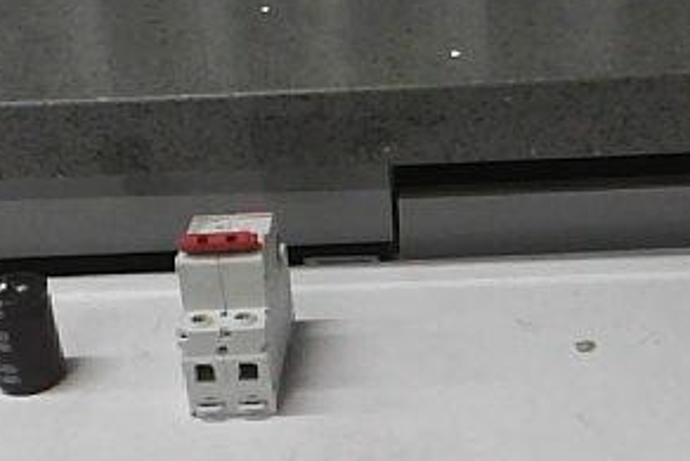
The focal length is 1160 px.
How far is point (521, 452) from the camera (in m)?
0.443
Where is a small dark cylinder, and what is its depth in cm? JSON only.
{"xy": [15, 313], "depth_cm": 48.1}
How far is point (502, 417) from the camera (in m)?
0.465
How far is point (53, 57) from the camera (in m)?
0.612
